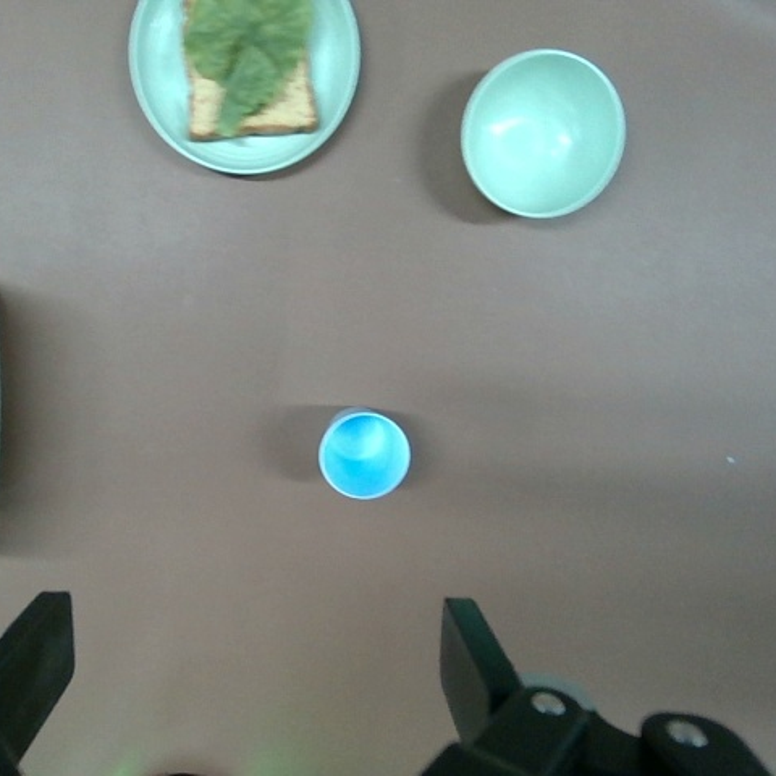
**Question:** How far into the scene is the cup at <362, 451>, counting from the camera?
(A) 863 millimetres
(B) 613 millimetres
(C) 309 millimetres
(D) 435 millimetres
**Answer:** (B) 613 millimetres

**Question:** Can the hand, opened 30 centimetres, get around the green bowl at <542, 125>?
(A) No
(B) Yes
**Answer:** (B) Yes

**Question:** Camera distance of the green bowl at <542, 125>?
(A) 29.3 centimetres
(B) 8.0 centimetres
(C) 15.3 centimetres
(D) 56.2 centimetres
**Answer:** (D) 56.2 centimetres

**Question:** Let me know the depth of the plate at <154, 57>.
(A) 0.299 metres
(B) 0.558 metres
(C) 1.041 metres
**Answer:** (B) 0.558 metres

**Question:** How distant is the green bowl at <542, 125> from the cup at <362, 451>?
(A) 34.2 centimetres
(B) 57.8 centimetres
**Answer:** (A) 34.2 centimetres

